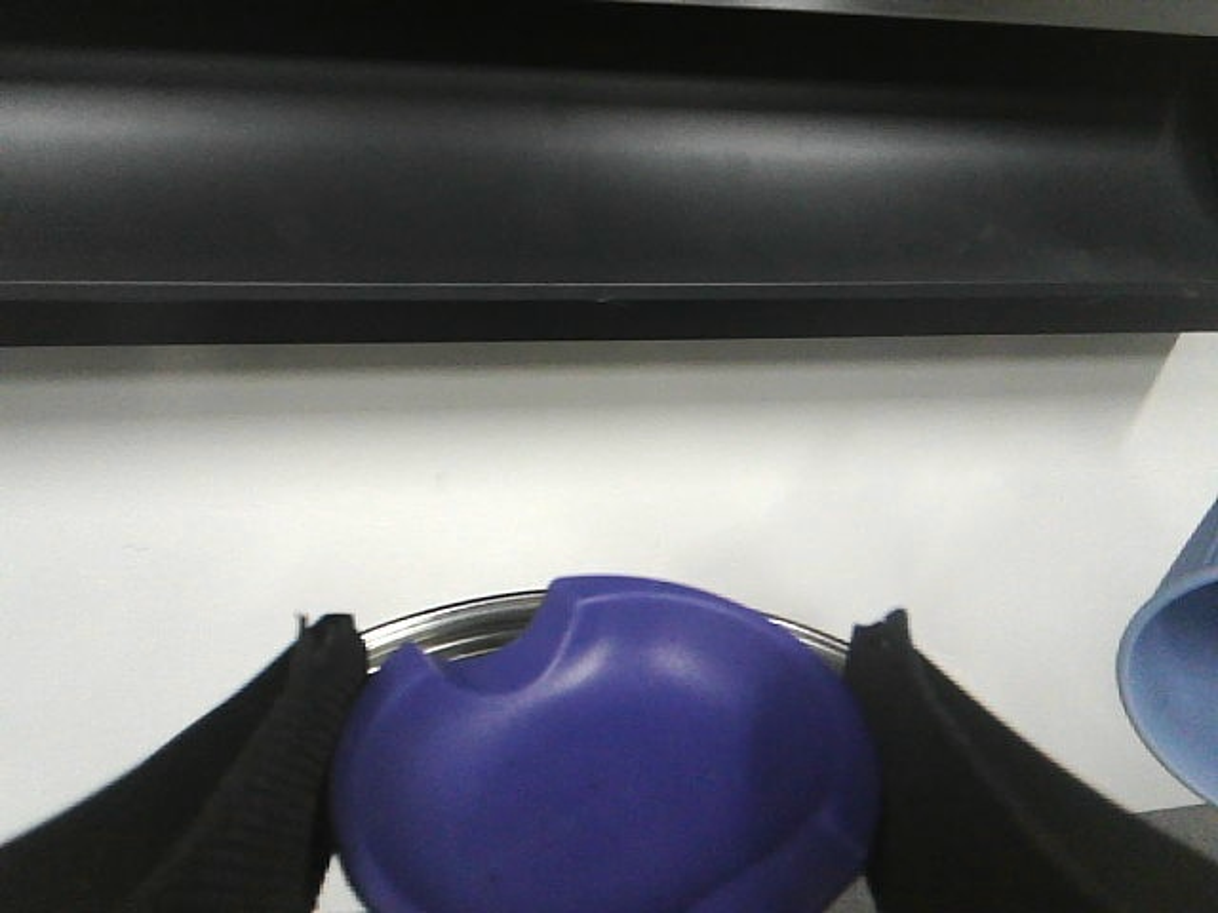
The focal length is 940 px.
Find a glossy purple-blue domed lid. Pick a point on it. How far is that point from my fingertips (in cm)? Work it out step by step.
Where the fingertips would meet: at (607, 685), depth ≈ 11.6 cm
Glossy purple-blue domed lid: at (609, 763), depth ≈ 11.1 cm
Forward = object depth − fingertip depth = 11.1 − 11.6 = -0.5 cm
Right of the fingertips ≈ 0.0 cm
Down from the fingertips ≈ 0.8 cm
Straight-line distance = √(forward² + right² + down²) = √((-0.5)² + 0.0² + 0.8²) = 0.9 cm
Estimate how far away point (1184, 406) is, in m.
0.491
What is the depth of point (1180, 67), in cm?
41.8
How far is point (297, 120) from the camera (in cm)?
34.4
